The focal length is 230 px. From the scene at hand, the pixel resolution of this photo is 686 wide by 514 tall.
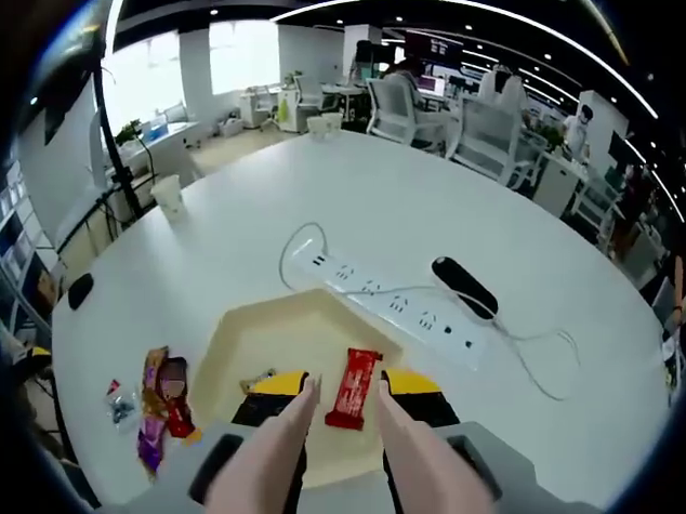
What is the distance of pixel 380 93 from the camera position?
1445 millimetres

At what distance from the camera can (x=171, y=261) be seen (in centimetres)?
32.1

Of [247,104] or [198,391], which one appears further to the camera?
[247,104]

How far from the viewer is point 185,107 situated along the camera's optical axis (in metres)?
2.847

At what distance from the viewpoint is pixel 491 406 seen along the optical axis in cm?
17.7

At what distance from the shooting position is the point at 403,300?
0.283m

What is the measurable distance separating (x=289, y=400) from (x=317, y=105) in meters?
3.590

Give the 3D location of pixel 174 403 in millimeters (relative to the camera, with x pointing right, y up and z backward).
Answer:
(-186, -157, -160)

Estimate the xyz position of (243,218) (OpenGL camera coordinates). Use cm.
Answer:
(-18.7, 7.5, -40.1)

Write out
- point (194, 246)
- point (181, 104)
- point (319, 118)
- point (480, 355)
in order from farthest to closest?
point (181, 104), point (319, 118), point (194, 246), point (480, 355)

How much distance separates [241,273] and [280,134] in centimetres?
375.2

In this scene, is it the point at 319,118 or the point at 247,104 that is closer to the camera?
the point at 319,118

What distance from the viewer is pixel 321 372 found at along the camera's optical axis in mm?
212

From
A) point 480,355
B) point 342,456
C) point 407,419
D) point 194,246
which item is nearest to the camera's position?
point 407,419

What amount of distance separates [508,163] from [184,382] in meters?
1.687

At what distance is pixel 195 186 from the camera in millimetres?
511

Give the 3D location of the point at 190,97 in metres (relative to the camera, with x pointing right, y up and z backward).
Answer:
(-2.877, 3.044, -2.809)

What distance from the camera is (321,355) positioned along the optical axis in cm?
22.5

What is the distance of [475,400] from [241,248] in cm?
39.0

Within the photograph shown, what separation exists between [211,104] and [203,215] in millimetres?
4670

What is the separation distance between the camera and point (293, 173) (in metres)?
0.527

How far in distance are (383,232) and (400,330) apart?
177mm

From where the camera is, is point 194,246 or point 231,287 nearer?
point 231,287
